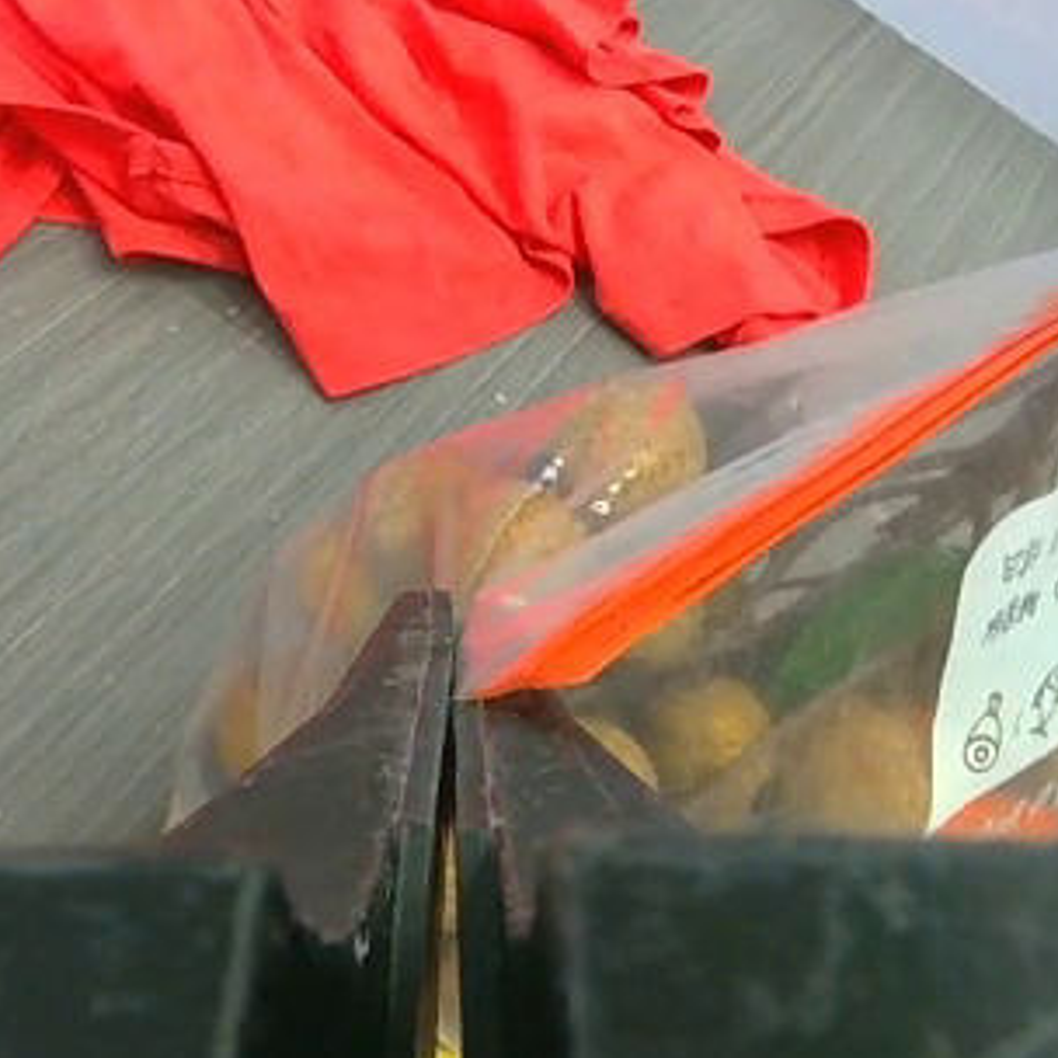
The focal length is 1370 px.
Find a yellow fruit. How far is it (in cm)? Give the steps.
Position in the image: (715, 718)
Edges: (655, 758), (753, 693)
Span in the image = √((753 − 655)² + (758 − 693)²) = 118 px
True span ≈ 1.8 cm
Depth = focal length × true span / span in the image = 1370 × 1.8 / 118 = 20.9 cm
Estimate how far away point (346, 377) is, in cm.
42.9
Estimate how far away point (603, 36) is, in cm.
55.4
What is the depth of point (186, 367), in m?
0.41
